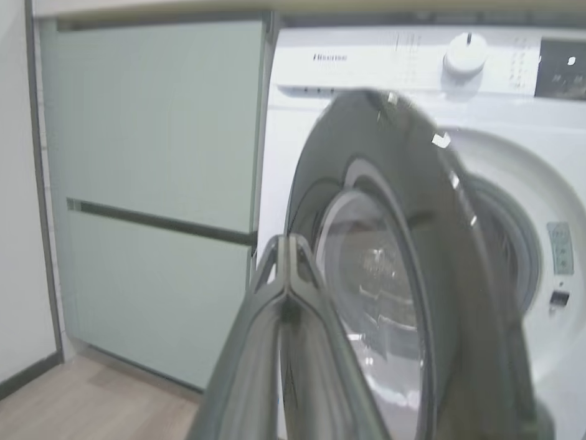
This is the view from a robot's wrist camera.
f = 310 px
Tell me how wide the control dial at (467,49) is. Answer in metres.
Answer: 0.057 metres.
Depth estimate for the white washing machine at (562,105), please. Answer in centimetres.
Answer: 40.0 centimetres.
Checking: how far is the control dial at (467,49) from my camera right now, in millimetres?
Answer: 425 millimetres.
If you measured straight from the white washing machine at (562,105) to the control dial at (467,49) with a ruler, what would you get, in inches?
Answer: 5.8 inches.
